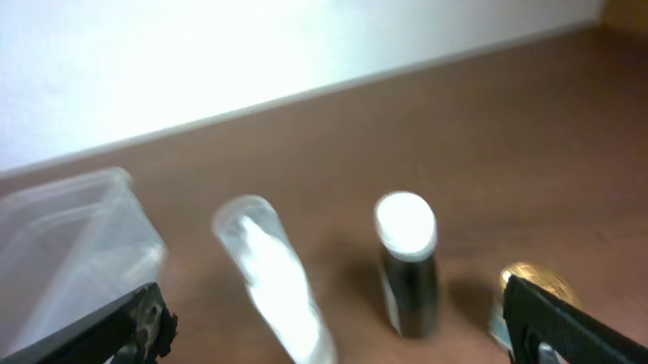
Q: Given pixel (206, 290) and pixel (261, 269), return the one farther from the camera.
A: Pixel (206, 290), I'd say.
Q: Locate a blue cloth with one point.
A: I can't spot any blue cloth.
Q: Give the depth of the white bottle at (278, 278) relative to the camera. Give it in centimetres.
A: Close to 16.7 cm.
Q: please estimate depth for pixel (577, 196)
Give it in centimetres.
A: Estimated at 30.2 cm.
